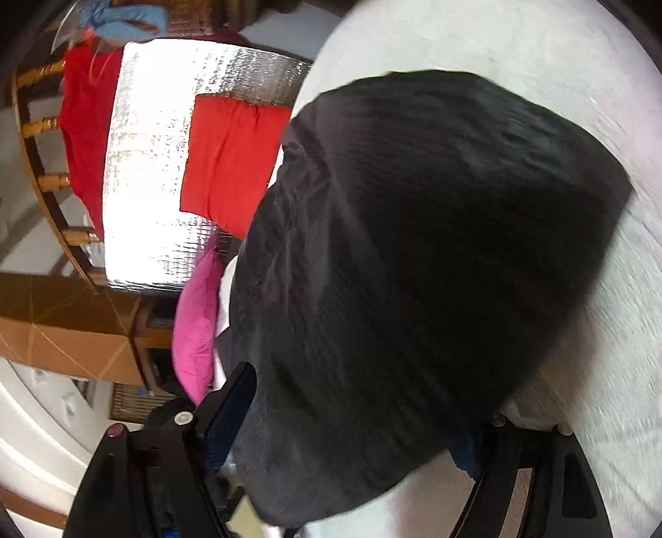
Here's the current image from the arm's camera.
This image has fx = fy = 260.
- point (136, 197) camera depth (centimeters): 74.1
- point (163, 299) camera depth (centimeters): 98.3
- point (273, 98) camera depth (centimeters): 71.6
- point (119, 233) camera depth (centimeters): 77.4
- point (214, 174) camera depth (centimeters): 69.8
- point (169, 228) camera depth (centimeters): 85.6
